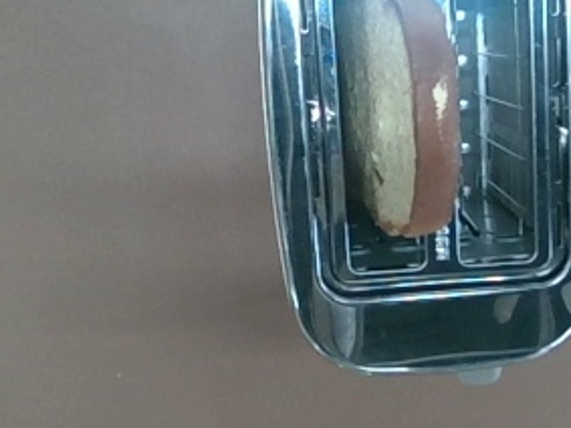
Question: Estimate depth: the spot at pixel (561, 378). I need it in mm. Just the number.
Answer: 569

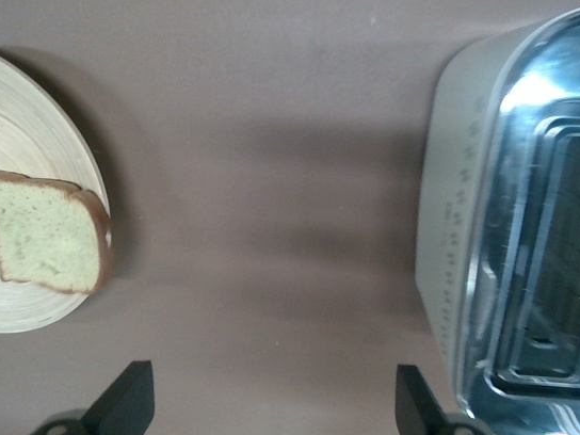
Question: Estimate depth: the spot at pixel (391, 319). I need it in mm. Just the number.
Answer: 433

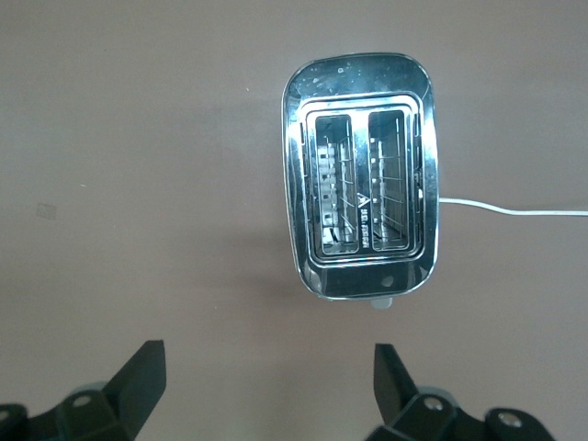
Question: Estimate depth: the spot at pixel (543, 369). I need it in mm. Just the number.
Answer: 580

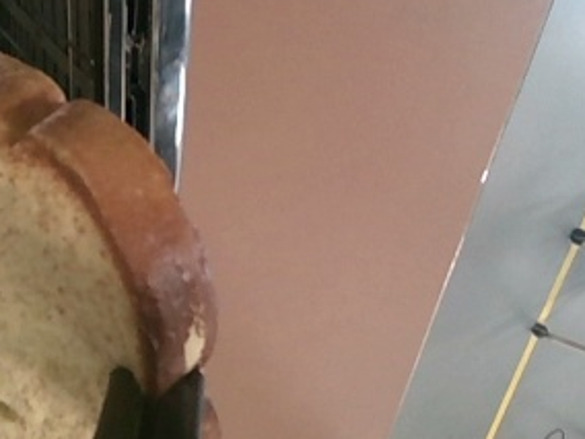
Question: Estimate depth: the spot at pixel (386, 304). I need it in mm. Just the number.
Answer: 842

